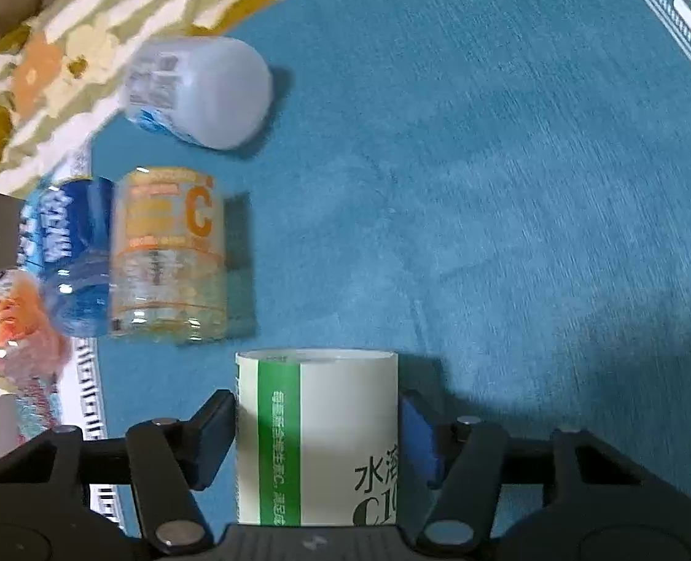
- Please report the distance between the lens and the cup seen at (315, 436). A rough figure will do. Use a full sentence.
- Relative to the camera, the cup seen at (315, 436) sits at a depth of 11 cm.
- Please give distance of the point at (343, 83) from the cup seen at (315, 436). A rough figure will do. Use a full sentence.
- As the crow flies, the point at (343, 83) to the cup seen at (315, 436) is 18 cm.
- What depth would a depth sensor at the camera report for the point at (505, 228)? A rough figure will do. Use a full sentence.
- Relative to the camera, the point at (505, 228) sits at a depth of 18 cm.
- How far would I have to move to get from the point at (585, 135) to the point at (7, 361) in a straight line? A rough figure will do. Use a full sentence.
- The real-world distance between the point at (585, 135) and the point at (7, 361) is approximately 38 cm.
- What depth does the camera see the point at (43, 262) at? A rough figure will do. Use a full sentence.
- Relative to the camera, the point at (43, 262) sits at a depth of 23 cm.
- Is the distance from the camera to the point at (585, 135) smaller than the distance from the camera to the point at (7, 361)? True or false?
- True.
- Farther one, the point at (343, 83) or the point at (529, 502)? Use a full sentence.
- Looking at the point at (343, 83) and the point at (529, 502), the one further back is the point at (343, 83).
